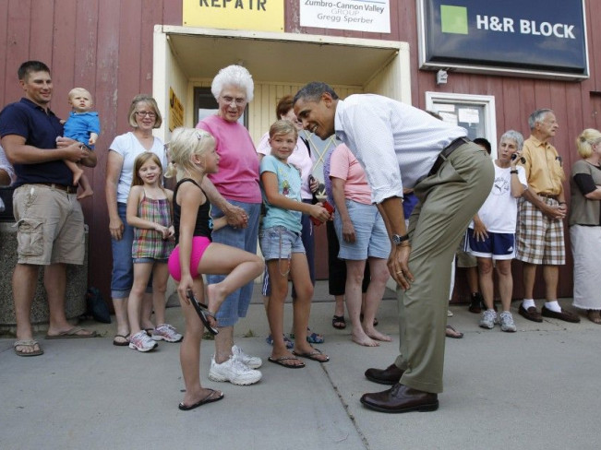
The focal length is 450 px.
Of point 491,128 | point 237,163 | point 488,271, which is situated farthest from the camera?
point 491,128

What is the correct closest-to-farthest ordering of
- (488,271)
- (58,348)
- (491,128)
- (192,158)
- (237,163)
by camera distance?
(192,158) → (237,163) → (58,348) → (488,271) → (491,128)

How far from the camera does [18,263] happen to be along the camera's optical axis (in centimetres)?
322

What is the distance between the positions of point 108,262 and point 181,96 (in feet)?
7.13

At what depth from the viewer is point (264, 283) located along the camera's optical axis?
10.4 feet

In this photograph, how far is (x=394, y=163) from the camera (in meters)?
2.15

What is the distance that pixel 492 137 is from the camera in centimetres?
510

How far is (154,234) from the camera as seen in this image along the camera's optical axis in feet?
11.2

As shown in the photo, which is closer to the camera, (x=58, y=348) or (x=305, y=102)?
(x=305, y=102)

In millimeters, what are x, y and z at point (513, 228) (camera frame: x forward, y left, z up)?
(4133, -1991, -31)

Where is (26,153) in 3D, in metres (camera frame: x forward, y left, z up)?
(3.23, 1.95, 0.51)

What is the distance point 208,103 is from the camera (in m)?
5.71

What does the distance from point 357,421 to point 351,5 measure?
4330 mm

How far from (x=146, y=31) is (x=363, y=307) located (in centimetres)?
347

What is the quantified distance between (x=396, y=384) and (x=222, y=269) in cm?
103

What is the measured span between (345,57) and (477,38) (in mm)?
1484

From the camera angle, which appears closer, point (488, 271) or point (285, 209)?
point (285, 209)

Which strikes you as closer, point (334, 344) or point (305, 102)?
point (305, 102)

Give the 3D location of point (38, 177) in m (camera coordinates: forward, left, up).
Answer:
(3.33, 1.93, 0.35)

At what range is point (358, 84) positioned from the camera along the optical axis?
593 cm

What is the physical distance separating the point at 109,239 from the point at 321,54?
3.00m

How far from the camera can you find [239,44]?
476 cm

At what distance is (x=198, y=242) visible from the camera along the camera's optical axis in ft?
7.36
